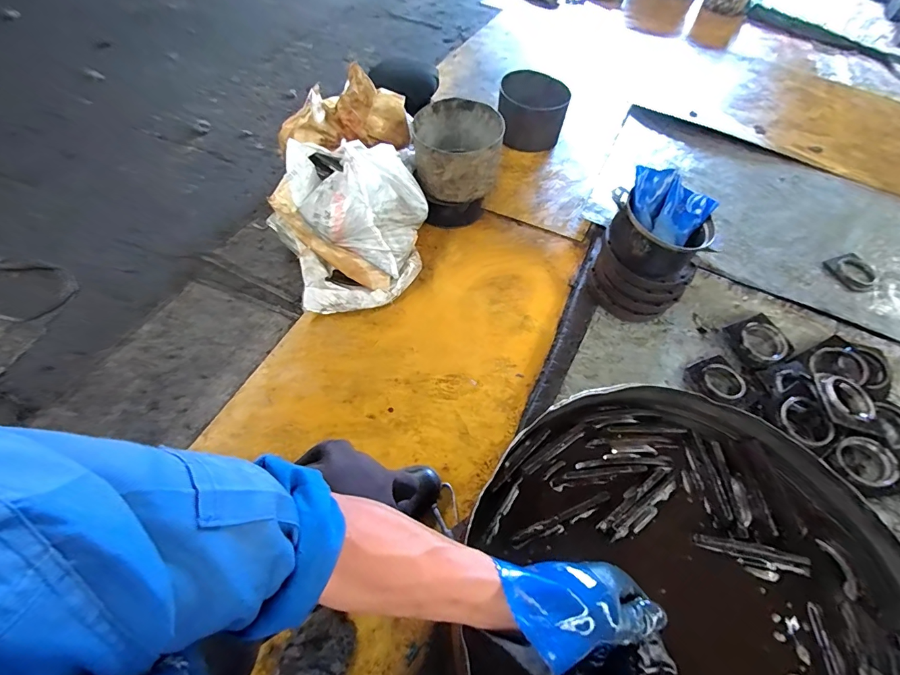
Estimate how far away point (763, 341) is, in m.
1.149
